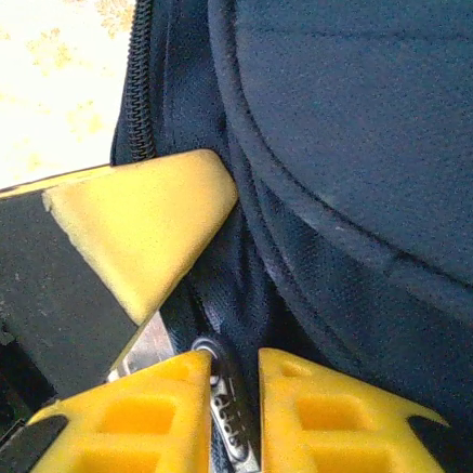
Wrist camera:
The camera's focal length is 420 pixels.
Would the fingertips end up short of the zipper at <139, 116> if the gripper moved forward exactly 0.087 m?
Answer:
No.
Say left or right: where is the bag at <384, 101> relative to the gripper in the picture?
Answer:
Right.
The bag at <384, 101> is where the zipper at <139, 116> has to end up. Which way does it move, left or right?
Answer:
Right.
For the zipper at <139, 116> to reach the bag at <384, 101>, which depth direction relative to the camera is needed: farther or closer?
Answer:
Closer.
